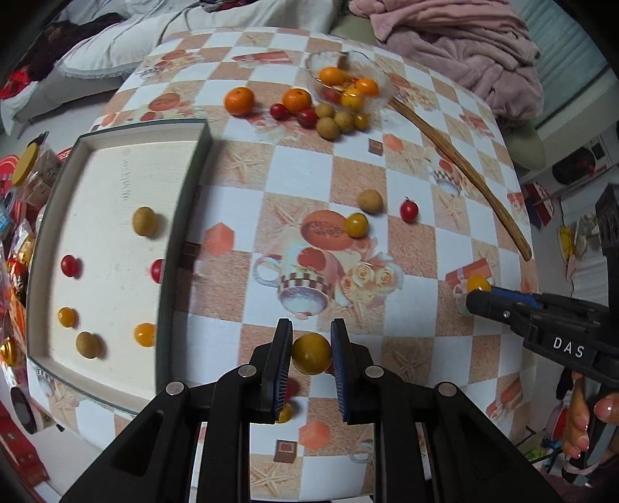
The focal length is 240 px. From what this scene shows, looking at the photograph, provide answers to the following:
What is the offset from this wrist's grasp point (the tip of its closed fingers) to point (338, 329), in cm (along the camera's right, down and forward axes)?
(1.3, -0.4, -2.1)

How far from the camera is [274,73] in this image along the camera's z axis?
10.82 inches

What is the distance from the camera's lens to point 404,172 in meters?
0.267

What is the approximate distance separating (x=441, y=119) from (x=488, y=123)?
184mm

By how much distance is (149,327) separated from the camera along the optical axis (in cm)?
16.6

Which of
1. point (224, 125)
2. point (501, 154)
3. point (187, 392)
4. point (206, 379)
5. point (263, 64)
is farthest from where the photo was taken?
point (501, 154)

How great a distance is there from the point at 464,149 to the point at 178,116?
44.1 centimetres

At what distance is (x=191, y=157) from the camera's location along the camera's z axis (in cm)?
18.8

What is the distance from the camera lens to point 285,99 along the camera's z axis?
23.8 cm

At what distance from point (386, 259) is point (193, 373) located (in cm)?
21.7

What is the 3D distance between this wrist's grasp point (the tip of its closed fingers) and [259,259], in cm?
10.2

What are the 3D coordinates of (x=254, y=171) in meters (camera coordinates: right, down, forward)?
(-0.060, -0.097, 0.232)

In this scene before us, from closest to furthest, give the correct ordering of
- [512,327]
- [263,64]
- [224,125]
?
[512,327]
[224,125]
[263,64]

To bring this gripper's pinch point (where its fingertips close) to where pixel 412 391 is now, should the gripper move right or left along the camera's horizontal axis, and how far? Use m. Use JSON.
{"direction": "right", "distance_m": 0.036}

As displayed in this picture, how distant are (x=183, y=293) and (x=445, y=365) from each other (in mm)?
283

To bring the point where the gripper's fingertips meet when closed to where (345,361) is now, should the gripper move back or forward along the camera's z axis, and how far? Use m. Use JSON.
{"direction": "back", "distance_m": 0.044}

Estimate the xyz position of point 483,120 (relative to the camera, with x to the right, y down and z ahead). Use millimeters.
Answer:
(375, -314, 351)

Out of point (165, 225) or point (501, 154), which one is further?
point (501, 154)

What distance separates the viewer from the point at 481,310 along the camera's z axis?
0.462 ft

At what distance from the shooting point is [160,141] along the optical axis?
0.706ft

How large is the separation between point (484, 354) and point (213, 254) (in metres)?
0.338

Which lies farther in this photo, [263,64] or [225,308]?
[263,64]

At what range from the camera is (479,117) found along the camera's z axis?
1.148ft

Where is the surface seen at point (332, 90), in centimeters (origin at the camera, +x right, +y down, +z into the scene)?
(2.4, -20.4, 22.5)

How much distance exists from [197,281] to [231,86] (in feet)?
0.903

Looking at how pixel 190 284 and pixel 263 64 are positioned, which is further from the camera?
pixel 263 64

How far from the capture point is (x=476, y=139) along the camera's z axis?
0.326 metres
